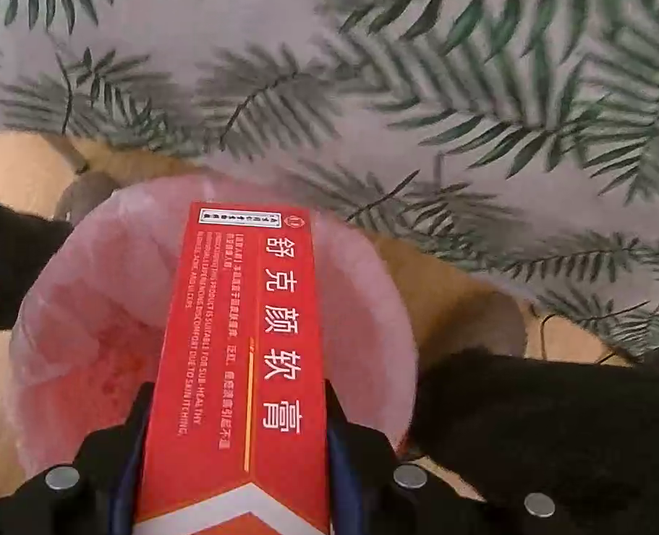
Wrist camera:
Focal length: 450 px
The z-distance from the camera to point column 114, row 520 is 62 mm.
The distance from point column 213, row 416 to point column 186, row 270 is 46 mm.
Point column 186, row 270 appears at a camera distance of 121 mm.
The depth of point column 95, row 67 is 192 mm.
